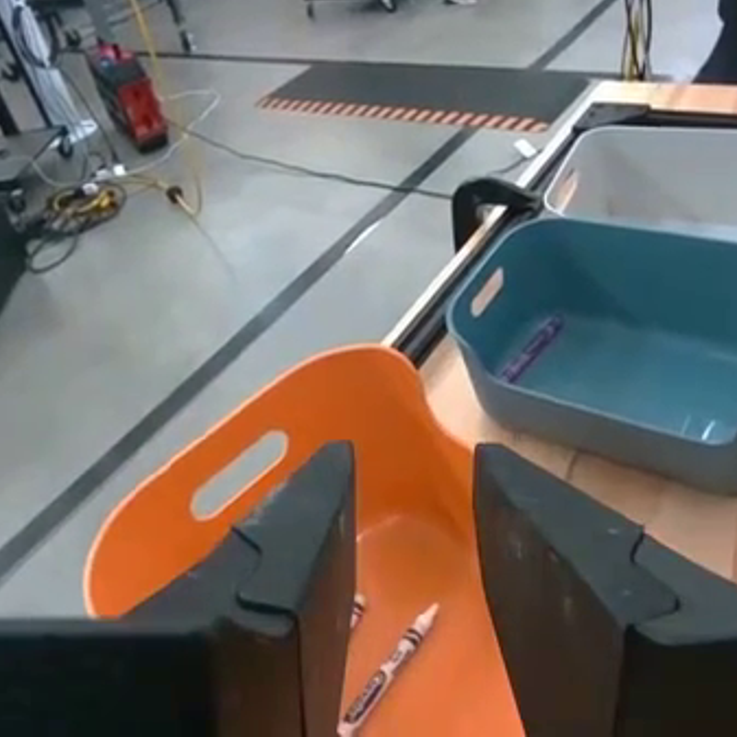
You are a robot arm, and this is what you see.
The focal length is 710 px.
How far must I translate sideways so my jaws align with the teal bin at (657, 359)?
A: 7.6 inches right B: 7.6 inches left
Answer:
A: 7.6 inches right
After a 20 inches push forward along its pointing axis, is the end effector still shy of the teal bin at (657, 359)?
A: Yes B: No
Answer:
B: No
